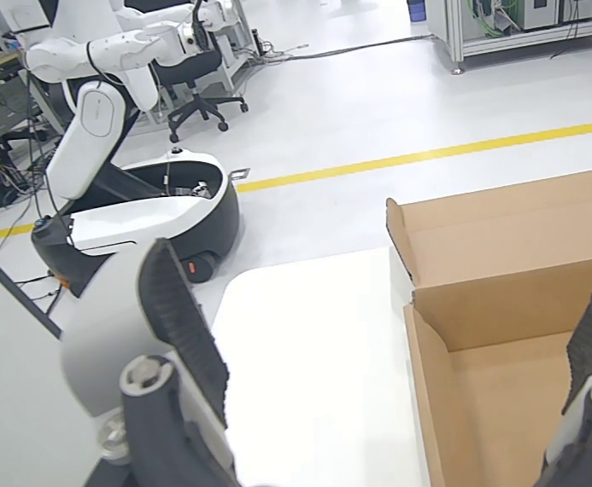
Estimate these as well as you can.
Prompt: What distance separates the spot at (242, 56) from the camera?
Response: The camera is 3.73 metres from the spot at (242, 56).

Prompt: Quick one: depth of the spot at (528, 84)?
Response: 2.24 metres, roughly.

Prompt: how far past the spot at (98, 54) is the spot at (434, 67), depth-wise
Response: My estimate is 1.66 metres.

Prompt: How far does the spot at (523, 113) sit from the spot at (528, 84)?
Response: About 0.40 metres apart.

Prompt: What's the camera depth reading for the spot at (107, 92)?
Response: About 1.41 metres.

